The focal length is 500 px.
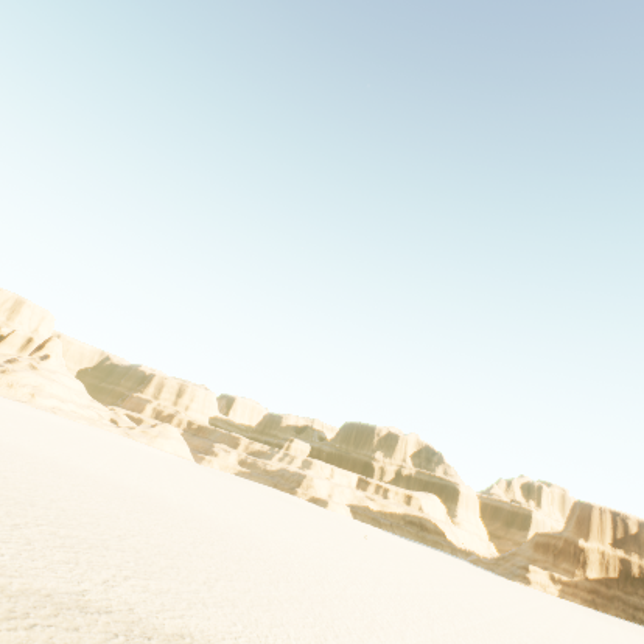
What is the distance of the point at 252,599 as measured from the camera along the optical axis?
14829mm

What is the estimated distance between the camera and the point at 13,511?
14.9m

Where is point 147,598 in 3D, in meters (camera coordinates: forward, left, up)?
(11.65, 3.86, -6.00)

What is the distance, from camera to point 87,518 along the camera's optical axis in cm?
1745

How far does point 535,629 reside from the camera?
32152 millimetres

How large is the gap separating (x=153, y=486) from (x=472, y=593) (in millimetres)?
25267

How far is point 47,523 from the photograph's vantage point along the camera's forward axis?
48.9 feet

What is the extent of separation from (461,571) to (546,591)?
23.3 meters

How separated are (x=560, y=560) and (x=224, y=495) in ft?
196

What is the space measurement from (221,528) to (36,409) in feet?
204

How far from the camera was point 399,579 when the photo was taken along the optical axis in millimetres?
32299

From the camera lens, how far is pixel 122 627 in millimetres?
9555

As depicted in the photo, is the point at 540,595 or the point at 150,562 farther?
the point at 540,595

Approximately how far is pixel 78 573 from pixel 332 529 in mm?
47217

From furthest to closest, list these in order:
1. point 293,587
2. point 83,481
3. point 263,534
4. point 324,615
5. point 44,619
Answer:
point 263,534 → point 83,481 → point 293,587 → point 324,615 → point 44,619

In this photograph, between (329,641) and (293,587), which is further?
(293,587)

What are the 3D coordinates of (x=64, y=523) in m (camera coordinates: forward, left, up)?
(15.64, 7.74, -5.96)

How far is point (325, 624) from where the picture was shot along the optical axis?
15.1 m

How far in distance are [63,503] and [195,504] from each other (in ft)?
50.0

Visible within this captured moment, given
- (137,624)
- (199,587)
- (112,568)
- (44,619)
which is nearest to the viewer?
(44,619)

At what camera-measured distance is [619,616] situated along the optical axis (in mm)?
75428

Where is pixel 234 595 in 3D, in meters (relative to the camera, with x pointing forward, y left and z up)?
(14.59, 2.43, -7.42)

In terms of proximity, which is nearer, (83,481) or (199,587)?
(199,587)
